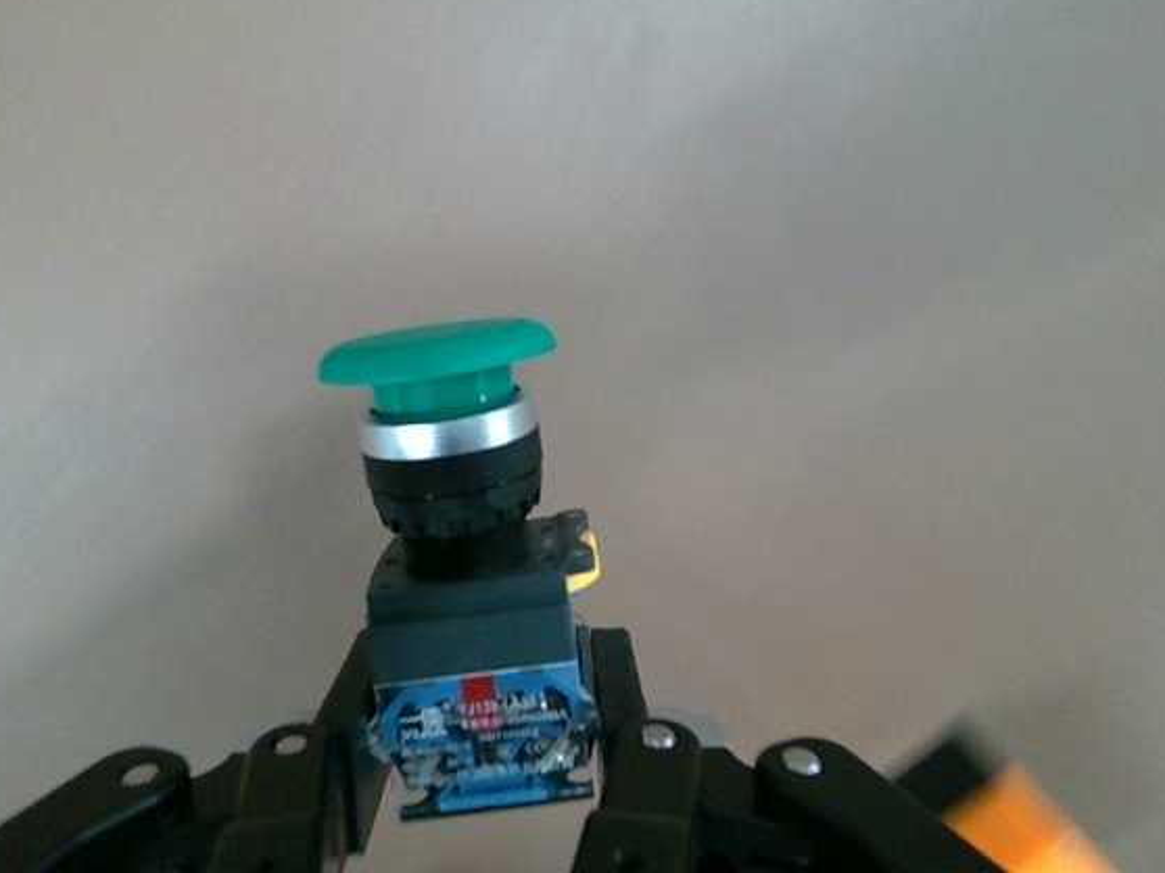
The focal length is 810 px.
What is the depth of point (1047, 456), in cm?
30.1
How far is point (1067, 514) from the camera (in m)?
0.307
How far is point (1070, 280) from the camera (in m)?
0.286
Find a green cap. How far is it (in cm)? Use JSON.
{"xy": [441, 370], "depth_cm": 12.9}
